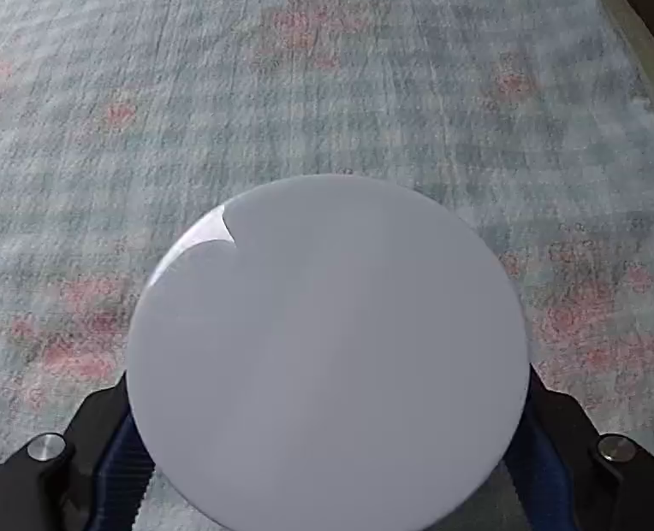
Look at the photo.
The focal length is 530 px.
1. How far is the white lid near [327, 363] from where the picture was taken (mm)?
81 mm or so.
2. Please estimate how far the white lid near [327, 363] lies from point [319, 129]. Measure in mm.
125 mm
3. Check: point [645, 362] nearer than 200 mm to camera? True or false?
True.
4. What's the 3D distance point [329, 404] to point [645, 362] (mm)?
That's roughly 113 mm.
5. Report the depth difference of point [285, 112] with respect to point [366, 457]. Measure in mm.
By about 117 mm.
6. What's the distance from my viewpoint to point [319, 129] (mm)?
Looks like 188 mm.
